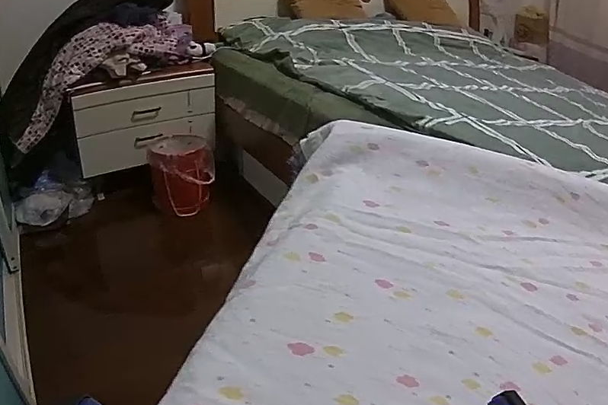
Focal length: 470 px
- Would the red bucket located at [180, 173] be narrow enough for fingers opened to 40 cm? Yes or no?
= Yes.
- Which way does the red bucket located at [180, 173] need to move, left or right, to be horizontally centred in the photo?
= right
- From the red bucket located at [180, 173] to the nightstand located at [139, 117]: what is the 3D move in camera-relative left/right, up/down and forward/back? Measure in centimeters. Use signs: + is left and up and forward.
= [+17.6, +23.1, -0.1]
